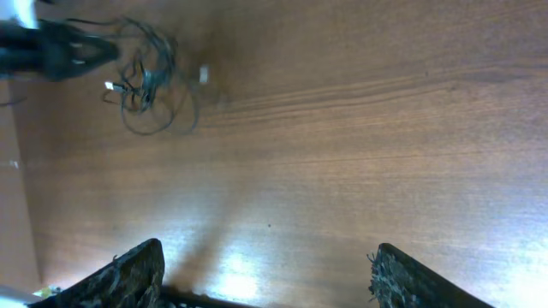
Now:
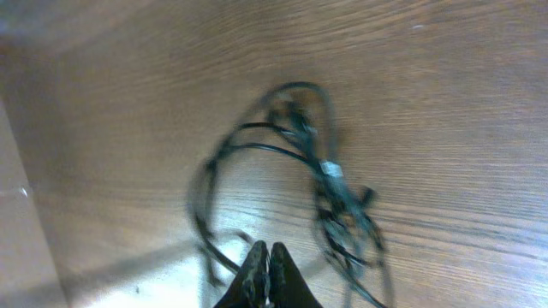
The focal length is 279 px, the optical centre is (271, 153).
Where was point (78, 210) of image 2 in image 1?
[67, 169]
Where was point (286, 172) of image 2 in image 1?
[225, 91]
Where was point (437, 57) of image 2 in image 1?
[294, 12]
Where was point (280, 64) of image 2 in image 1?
[222, 26]
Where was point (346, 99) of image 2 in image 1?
[255, 40]
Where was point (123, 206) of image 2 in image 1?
[109, 151]
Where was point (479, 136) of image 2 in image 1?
[314, 48]
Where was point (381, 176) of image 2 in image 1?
[274, 80]
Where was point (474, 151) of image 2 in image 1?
[313, 56]
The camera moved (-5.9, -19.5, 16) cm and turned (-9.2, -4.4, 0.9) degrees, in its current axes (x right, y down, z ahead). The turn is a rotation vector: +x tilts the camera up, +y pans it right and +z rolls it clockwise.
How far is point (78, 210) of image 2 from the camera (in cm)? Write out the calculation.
In image 1: (67, 169)
Lens distortion: small
Corrected for the turn = (67, 169) rotated by (9.2, 4.4, -0.9) degrees = (98, 127)
Parallax in y = 127 − 210 = -83 px
Pixels from centre = 127 − 153 = -26 px
Depth = (focal length × move down − pixels from centre × move ahead) ÷ parallax = (279 × (-19.5) − (-26) × 16) ÷ (-83) = (-5440.5 − (-416)) ÷ (-83) = -5024.5 ÷ (-83) = 60.5 cm
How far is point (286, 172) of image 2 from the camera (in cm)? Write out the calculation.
In image 1: (225, 91)
Lens distortion: small
Corrected for the turn = (225, 91) rotated by (9.2, 4.4, -0.9) degrees = (244, 43)
Parallax in y = 43 − 172 = -129 px
Pixels from centre = 43 − 153 = -110 px
Depth = (focal length × move down − pixels from centre × move ahead) ÷ parallax = (279 × (-19.5) − (-110) × 16) ÷ (-129) = (-5440.5 − (-1760)) ÷ (-129) = -3680.5 ÷ (-129) = 28.5 cm
